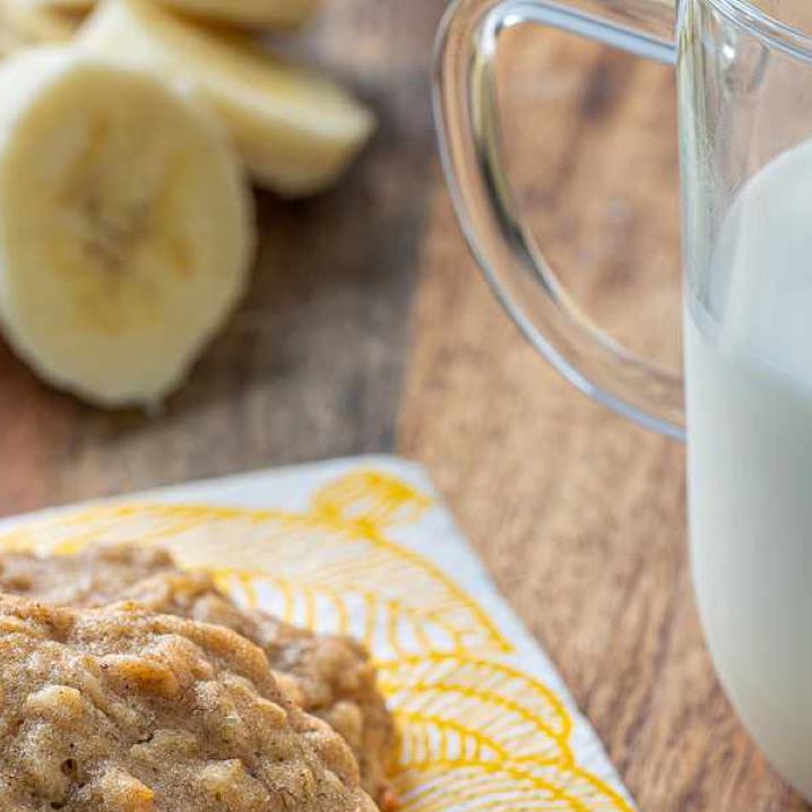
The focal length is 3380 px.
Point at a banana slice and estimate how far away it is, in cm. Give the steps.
Pixel: (100, 218)
Edges: (26, 51), (173, 389)
Apparent span = sqrt((173 - 26)**2 + (389 - 51)**2) = 369 px
Actual span ~ 3.9 cm
Depth = focal length * actual span / apparent span = 3380 * 3.9 / 369 = 35.7 cm
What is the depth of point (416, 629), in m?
0.31
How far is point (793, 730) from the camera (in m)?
0.28
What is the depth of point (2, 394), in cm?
35.6
